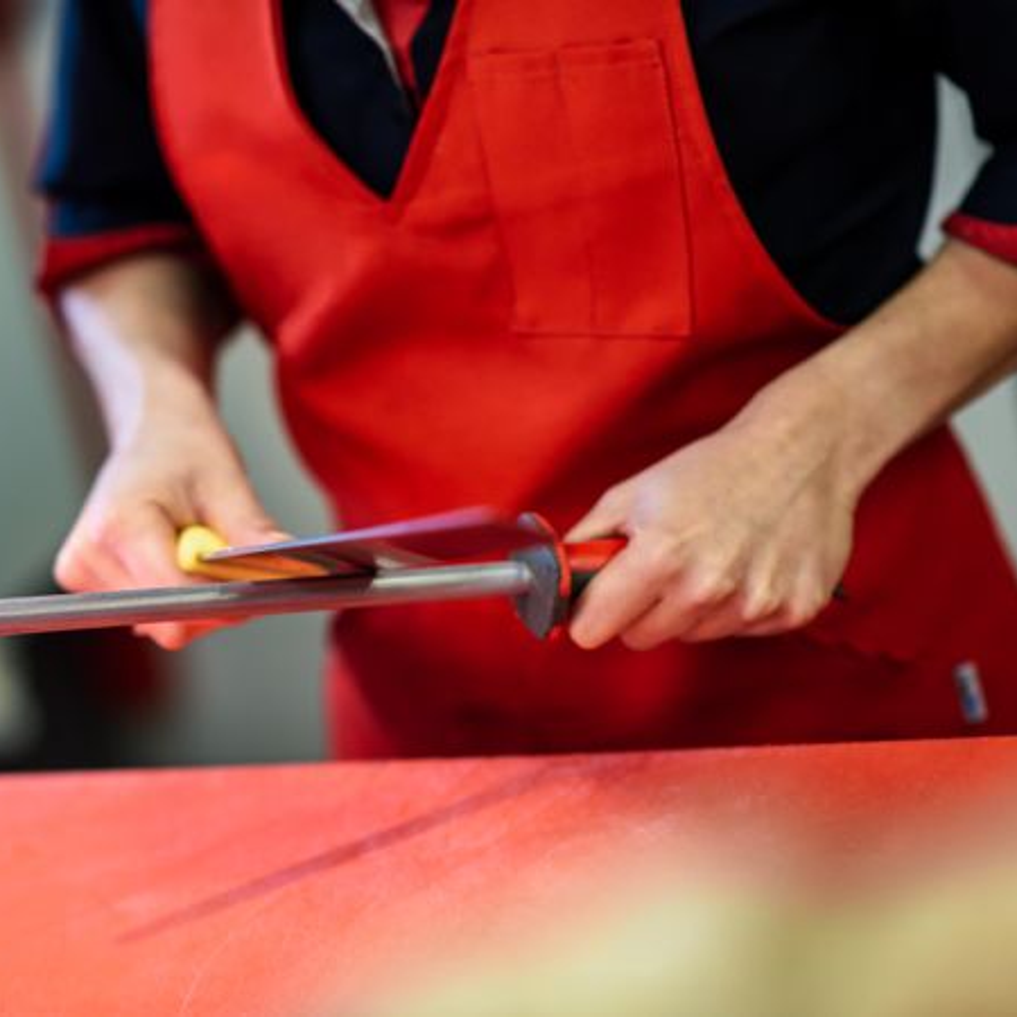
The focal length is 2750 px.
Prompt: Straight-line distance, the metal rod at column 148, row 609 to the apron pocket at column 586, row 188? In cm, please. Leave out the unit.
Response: 26.2

